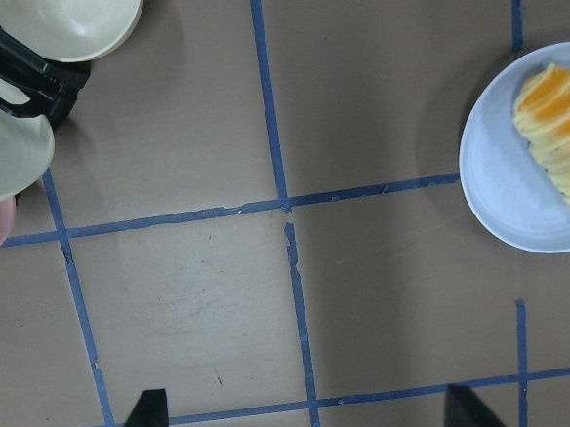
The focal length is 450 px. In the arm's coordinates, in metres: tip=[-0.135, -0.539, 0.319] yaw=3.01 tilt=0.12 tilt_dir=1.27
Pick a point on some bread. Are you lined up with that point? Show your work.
Bread: at (545, 104)
Spot straight below the gripper: (285, 221)
Offset right in the image: about 0.232 m
Offset up in the image: about 0.115 m
Image right, in the arm's axes = (cos(yaw), sin(yaw)) = (cos(3.01), sin(3.01)) = (-0.991, 0.131)
Image up, in the arm's axes = (-sin(yaw), cos(yaw)) = (-0.131, -0.991)
Move = offset right * image right + offset up * image up = 0.232 * (-0.991, 0.131) + 0.115 * (-0.131, -0.991) = (-0.245, -0.084) m
Goal = tip + move = (-0.135, -0.539) + (-0.245, -0.084) = (-0.380, -0.623) m
Distance to move = sqrt((-0.245)^2 + (-0.084)^2) = 0.259 m
Lined up (within 0.02 m)? 0.259 >= 0.02, so no
